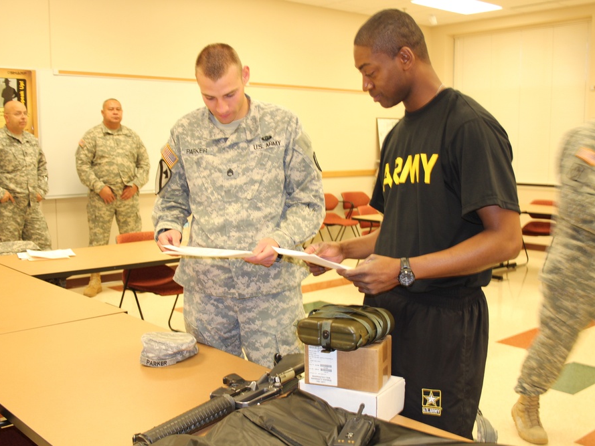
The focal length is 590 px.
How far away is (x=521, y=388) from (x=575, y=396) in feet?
3.35

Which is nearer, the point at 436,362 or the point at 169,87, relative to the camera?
the point at 436,362

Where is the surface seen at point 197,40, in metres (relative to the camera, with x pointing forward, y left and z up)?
(7.29, 1.23, 2.25)

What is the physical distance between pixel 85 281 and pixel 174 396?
5.18 meters

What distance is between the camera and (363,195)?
897 centimetres

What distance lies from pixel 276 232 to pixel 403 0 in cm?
702

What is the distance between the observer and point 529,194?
9006mm

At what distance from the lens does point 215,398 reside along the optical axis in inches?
58.2

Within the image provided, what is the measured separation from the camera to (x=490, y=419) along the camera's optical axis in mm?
3165

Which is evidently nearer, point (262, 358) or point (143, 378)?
point (143, 378)

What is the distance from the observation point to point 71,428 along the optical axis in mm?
1444

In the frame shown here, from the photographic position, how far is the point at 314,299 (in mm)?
5790

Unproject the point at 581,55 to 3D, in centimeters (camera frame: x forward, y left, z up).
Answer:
(853, -408, 240)

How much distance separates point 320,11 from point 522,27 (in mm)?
3159

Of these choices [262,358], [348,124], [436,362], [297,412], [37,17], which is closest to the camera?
[297,412]

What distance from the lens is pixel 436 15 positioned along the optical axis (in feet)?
29.8

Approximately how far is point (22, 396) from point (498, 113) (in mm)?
9062

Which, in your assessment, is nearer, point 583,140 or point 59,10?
point 583,140

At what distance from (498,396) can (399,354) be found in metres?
2.10

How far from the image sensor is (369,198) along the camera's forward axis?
9.21 meters

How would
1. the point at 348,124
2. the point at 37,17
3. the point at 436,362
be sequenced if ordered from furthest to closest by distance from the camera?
the point at 348,124, the point at 37,17, the point at 436,362

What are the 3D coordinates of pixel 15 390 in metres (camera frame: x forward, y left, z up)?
(1.67, 0.80, -0.47)

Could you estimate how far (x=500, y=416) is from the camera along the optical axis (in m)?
3.24
